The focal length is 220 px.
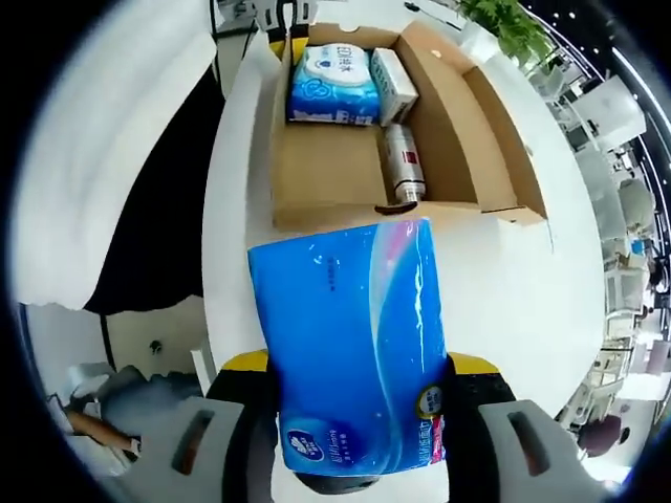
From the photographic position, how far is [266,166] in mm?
215

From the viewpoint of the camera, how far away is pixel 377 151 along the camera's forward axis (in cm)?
24.3

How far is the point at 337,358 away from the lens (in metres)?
0.08

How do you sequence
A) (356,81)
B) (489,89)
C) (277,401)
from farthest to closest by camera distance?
(489,89) > (356,81) > (277,401)

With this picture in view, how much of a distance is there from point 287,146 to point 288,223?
5.10 inches

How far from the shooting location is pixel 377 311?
8.3 centimetres

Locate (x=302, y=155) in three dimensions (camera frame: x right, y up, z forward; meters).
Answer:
(-0.055, 0.111, 0.221)

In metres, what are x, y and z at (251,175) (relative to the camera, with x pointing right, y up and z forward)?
(-0.109, 0.088, 0.209)

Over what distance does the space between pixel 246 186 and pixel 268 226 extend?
0.05 m

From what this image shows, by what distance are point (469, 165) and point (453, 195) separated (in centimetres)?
3.3

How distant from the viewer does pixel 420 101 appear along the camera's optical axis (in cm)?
19.7

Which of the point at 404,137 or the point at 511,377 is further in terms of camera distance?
the point at 511,377

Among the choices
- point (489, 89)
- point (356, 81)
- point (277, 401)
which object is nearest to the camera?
point (277, 401)

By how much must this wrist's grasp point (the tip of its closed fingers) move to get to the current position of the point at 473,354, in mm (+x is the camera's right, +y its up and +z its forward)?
(144, -70, 106)

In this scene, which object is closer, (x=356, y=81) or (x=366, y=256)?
(x=366, y=256)

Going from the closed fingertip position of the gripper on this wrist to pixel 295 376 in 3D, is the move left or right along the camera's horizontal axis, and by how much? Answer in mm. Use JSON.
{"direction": "left", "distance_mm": 35}

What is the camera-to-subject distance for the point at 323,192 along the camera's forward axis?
0.22 m

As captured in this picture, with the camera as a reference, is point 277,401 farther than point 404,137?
No

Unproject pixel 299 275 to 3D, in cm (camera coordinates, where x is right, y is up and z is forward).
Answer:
(-2.1, -0.7, 8.5)

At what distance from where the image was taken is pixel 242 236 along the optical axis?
0.20m

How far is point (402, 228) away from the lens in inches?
3.44

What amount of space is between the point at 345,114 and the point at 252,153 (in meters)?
0.12

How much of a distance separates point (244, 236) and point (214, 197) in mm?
60

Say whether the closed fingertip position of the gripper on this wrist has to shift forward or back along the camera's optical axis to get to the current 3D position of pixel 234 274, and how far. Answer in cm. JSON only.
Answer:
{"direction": "forward", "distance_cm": 6.3}

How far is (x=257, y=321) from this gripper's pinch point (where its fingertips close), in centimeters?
11.8

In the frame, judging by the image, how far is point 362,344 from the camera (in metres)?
0.08

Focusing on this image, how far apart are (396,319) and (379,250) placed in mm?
28
